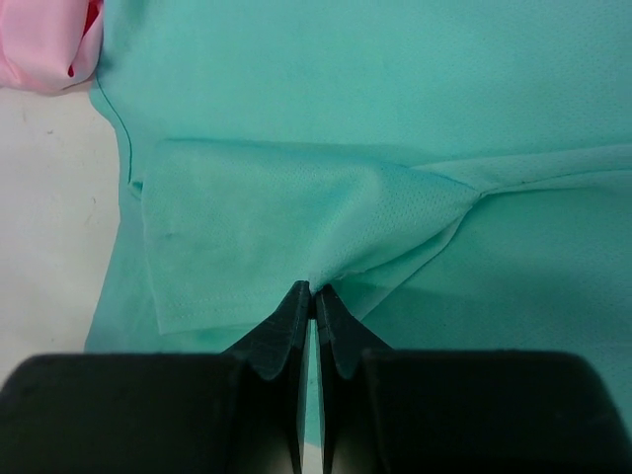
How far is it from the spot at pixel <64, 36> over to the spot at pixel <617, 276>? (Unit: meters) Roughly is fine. ~0.28 m
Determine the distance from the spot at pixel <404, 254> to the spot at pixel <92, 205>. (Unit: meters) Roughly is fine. ~0.22 m
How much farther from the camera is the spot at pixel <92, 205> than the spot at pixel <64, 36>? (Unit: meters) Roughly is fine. ~0.05 m
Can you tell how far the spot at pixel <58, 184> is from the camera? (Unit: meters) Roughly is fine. ~0.28 m
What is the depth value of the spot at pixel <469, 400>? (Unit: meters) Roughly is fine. ~0.03 m
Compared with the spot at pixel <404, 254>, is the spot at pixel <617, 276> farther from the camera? no
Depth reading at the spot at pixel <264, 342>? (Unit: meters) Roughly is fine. ~0.09 m
